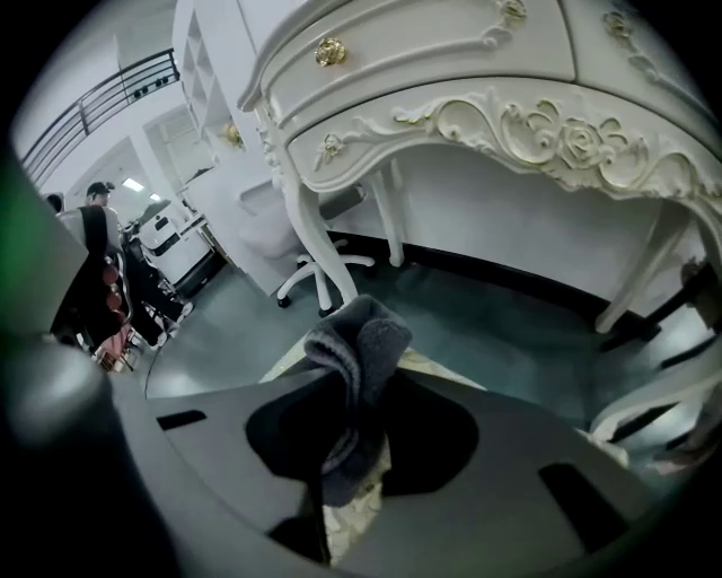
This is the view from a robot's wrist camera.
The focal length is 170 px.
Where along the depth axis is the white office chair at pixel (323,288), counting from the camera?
745 millimetres.

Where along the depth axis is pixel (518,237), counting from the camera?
447 millimetres.

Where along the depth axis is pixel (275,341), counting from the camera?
765 millimetres.

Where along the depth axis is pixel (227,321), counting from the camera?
996 millimetres.

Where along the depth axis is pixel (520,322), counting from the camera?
479 millimetres.

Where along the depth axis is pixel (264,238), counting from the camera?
469 millimetres.

